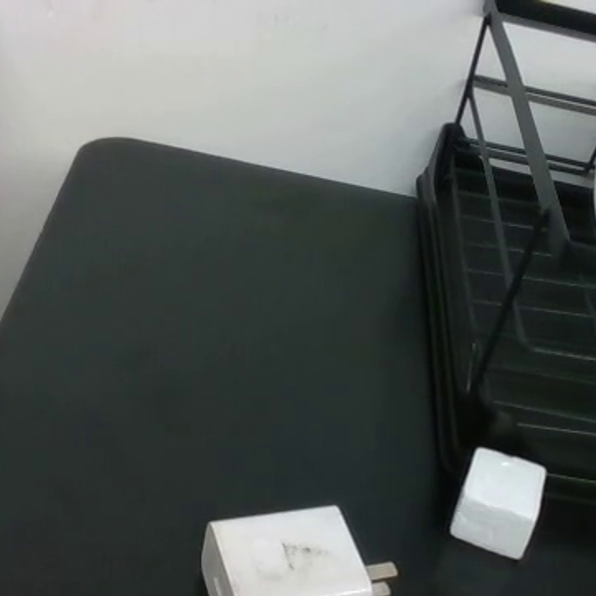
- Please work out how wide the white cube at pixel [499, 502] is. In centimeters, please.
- 3.3 cm.
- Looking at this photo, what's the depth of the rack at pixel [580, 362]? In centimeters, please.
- 54.9 cm.
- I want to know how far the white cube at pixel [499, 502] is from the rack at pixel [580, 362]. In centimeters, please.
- 15.3 cm.
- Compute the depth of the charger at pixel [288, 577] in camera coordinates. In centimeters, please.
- 37.4 cm.
